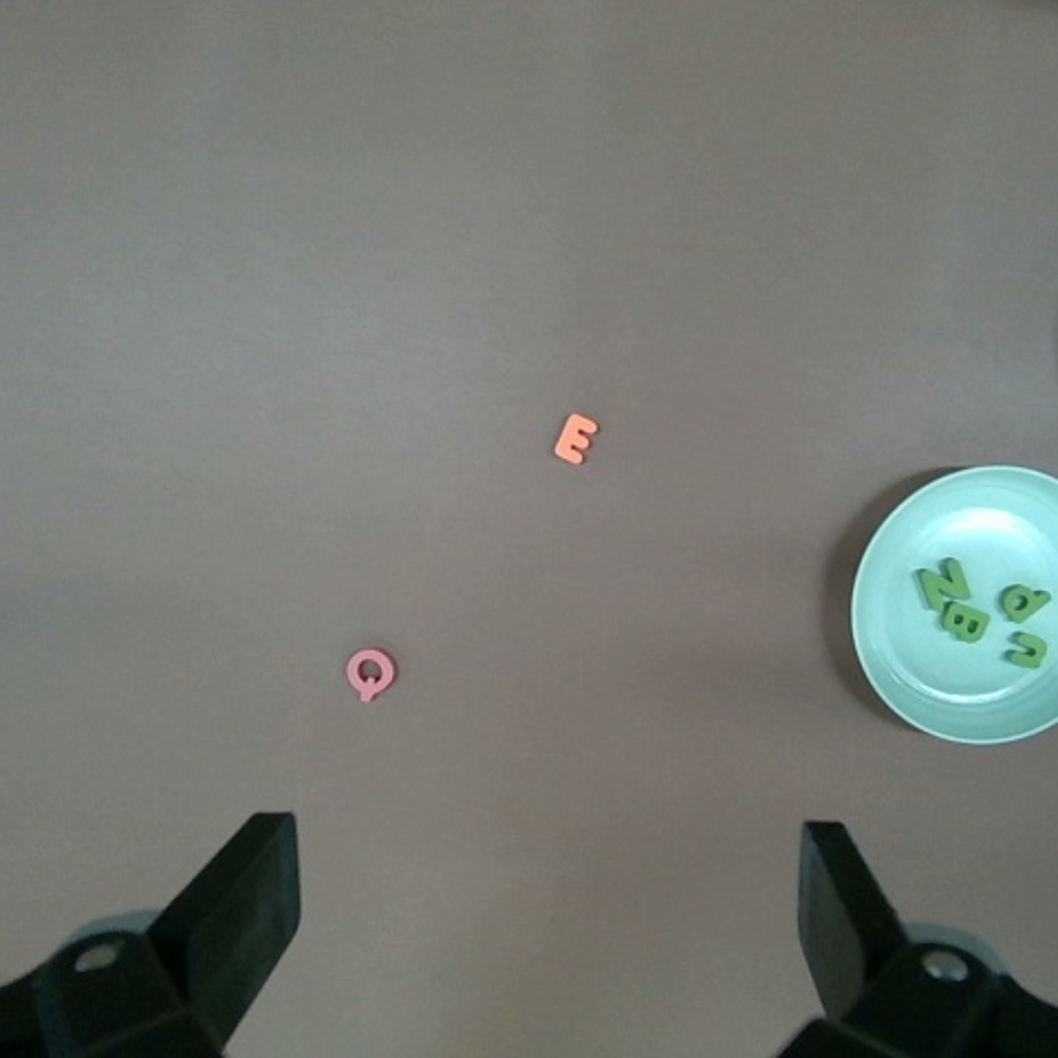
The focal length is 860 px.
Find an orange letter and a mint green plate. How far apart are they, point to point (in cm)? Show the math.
Orange letter: at (580, 428), depth ≈ 59.6 cm
Mint green plate: at (1017, 527), depth ≈ 61.3 cm
Gap in the image plane ≈ 32.1 cm
Depth gap = 61.3 - 59.6 = 1.7 cm
Straight-line distance = √(gap in the image plane² + depth gap²) = √(32.1² + 1.7²) = 32.1 cm
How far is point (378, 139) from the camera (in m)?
0.577
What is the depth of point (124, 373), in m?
0.592
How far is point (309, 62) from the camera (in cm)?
57.1
